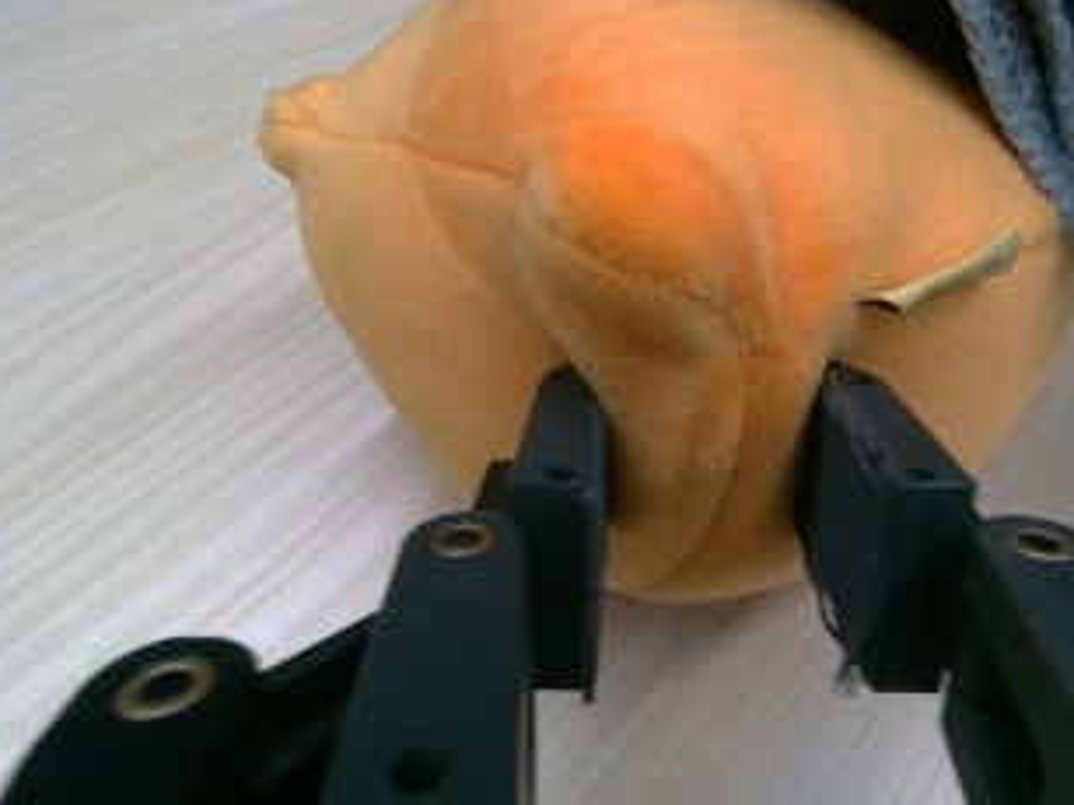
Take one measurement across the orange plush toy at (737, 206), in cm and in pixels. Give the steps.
True size ≈ 9.5 cm
Edge pixels: (411, 424), (935, 75)
Apparent size = √((935 - 411)² + (424 - 75)²) = 630 px
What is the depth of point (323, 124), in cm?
11.5
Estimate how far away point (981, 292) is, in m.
0.10
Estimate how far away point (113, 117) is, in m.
0.26
